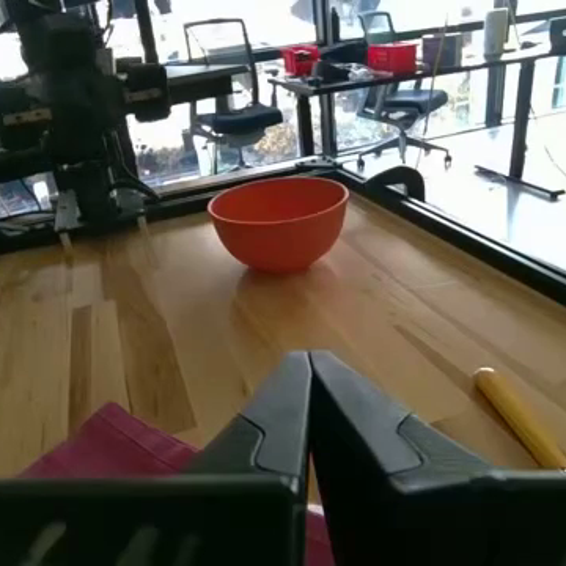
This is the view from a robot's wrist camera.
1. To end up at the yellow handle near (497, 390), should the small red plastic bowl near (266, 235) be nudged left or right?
Right
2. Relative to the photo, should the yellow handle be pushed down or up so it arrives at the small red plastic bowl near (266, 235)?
Up
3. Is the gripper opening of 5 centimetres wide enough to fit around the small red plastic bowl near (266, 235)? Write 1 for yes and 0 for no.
0
